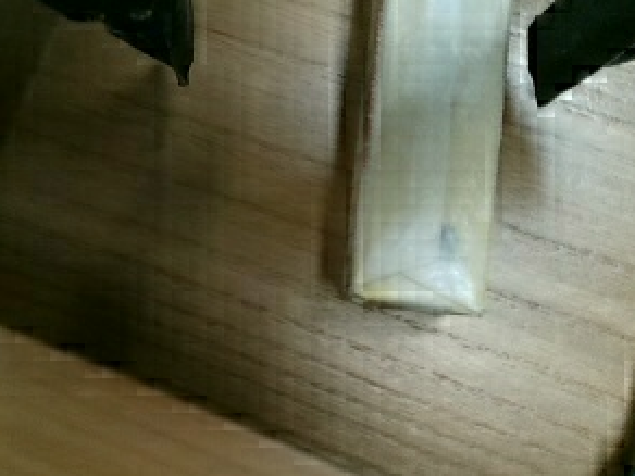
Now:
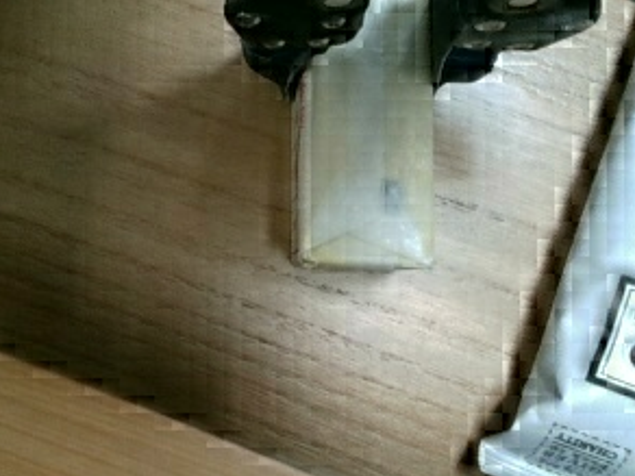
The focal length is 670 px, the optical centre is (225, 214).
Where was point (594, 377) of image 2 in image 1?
out of view
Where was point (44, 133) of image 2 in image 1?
[161, 181]
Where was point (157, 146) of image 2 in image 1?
[269, 196]
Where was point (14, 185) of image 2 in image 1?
[131, 231]
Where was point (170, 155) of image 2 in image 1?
[282, 205]
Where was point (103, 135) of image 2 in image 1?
[217, 184]
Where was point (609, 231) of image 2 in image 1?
out of view
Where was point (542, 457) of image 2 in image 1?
out of view
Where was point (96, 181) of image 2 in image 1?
[210, 228]
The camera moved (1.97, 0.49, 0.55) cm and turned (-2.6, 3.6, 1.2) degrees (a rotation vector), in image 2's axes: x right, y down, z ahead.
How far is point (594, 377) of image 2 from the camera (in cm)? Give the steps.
In image 1: out of view, so can't triangulate
Estimated depth: about 16.2 cm
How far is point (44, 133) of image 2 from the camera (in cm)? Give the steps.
In image 1: (161, 181)
Lens distortion: small
Without the rotation = (161, 181) rotated by (2.6, -3.6, -1.2) degrees = (117, 152)
Shift in x = 117 - 44 = 73 px
Pixels from centre = 117 - 225 = -108 px
Depth = (focal length * move right - pixels from centre * move ahead) / shift = (670 * 1.97 - (-108) * 0.55) / 73 = (1319.9 - (-59.4)) / 73 = 1379.3 / 73 = 18.9 cm
